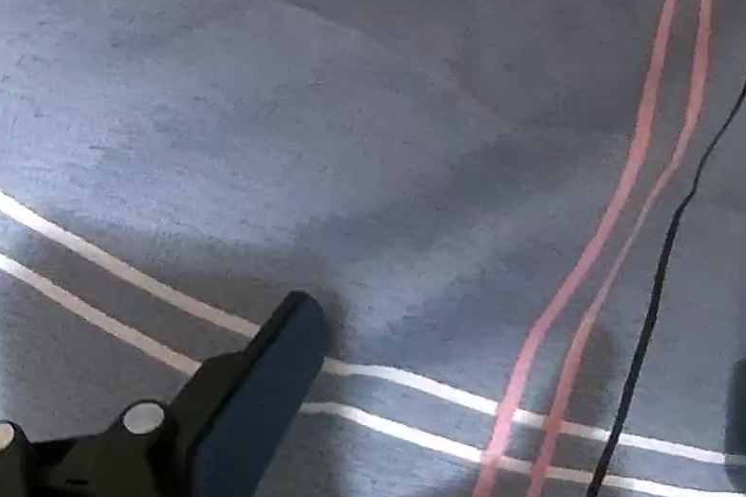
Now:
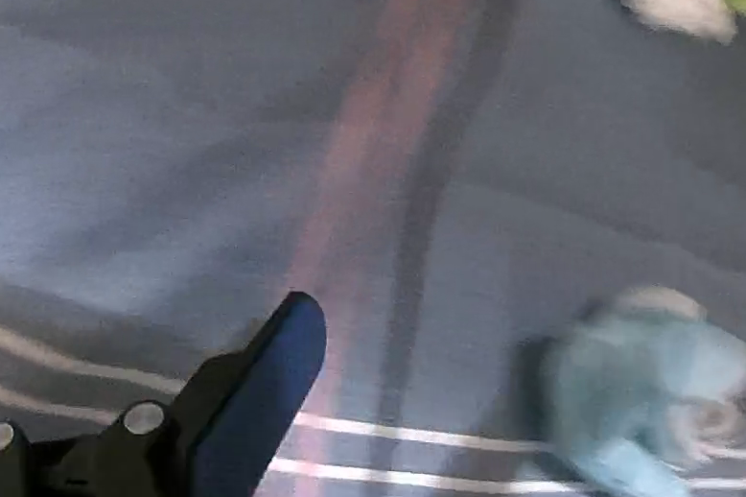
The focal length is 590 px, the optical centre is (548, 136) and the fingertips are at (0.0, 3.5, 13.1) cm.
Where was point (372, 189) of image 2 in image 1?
[637, 204]
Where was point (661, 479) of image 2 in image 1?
out of view
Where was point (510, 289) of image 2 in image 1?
[740, 310]
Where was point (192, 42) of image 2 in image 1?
[466, 36]
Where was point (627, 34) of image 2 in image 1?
out of view
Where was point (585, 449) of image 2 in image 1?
out of view
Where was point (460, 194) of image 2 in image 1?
[710, 216]
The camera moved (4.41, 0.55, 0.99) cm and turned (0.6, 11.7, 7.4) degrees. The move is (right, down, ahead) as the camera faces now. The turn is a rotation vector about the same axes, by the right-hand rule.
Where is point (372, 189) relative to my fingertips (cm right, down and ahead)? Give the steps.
In image 1: (637, 204)
Lens distortion: small
Corrected for the turn = (637, 204) rotated by (-0.6, -11.7, -7.4) degrees = (525, 205)
Parallax in x = 525 - 372 = 153 px
Pixels from centre = 525 - 548 = -23 px
Depth = (focal length * move right - pixels from centre * move ahead) / parallax = (590 * 4.41 - (-23) * 0.99) / 153 = (2601.9 - (-22.77)) / 153 = 2624.67 / 153 = 17.2 cm
Right of the camera: about -5.3 cm
Down from the camera: about 1.6 cm
From the fingertips = (right, down, depth) - fingertips = (-5.3, 1.6, 17.2) - (0.0, 3.5, 13.1) = (-5.3, -1.9, 4.1) cm
Between the fingers? no
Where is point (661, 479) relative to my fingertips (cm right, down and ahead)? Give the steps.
In image 1: out of view, so can't triangulate
Depth: about 16.9 cm
Right of the camera: about 3.7 cm
Down from the camera: about 11.3 cm
From the fingertips = (right, down, depth) - fingertips = (3.7, 11.3, 16.9) - (0.0, 3.5, 13.1) = (3.7, 7.8, 3.8) cm
Between the fingers? no
